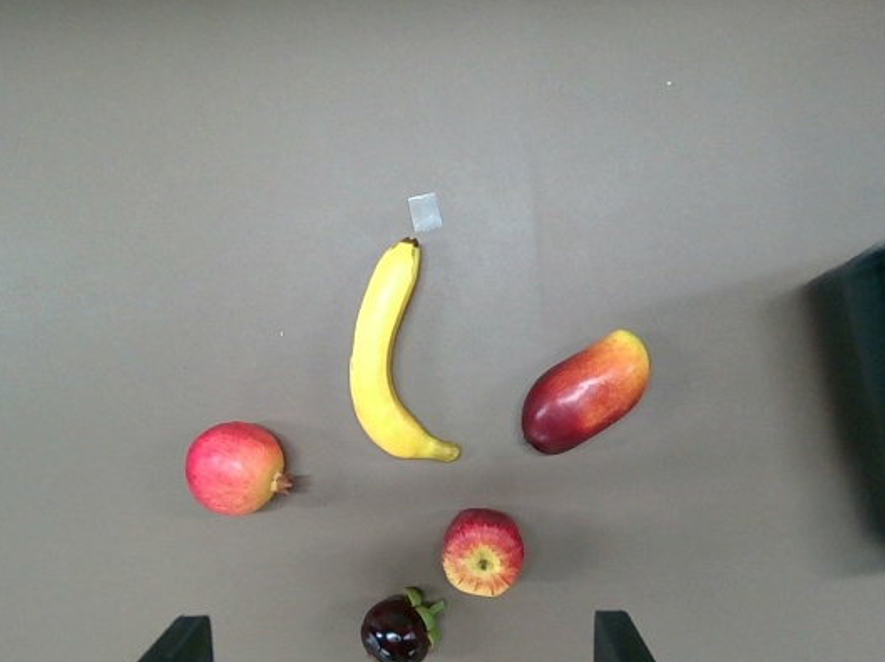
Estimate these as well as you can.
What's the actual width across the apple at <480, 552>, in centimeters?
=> 6.7 centimeters
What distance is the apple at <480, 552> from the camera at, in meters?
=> 0.515 meters
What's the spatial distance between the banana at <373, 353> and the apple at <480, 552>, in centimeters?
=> 18.2 centimeters
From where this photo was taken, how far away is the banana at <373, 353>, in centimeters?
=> 53.1 centimeters
